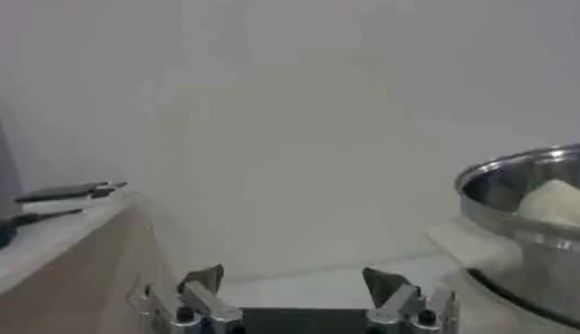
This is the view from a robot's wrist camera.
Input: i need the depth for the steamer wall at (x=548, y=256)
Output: Roughly 26.6 cm from the viewpoint.
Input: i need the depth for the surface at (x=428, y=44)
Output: Roughly 63.2 cm from the viewpoint.
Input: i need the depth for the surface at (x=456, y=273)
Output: Roughly 38.2 cm from the viewpoint.
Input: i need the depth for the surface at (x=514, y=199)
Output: Roughly 43.2 cm from the viewpoint.
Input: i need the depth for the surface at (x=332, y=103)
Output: Roughly 65.7 cm from the viewpoint.
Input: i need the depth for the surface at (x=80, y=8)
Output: Roughly 65.0 cm from the viewpoint.
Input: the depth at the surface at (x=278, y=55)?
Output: It's about 64.7 cm away.
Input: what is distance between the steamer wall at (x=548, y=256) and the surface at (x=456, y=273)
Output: Approximately 12.5 cm.
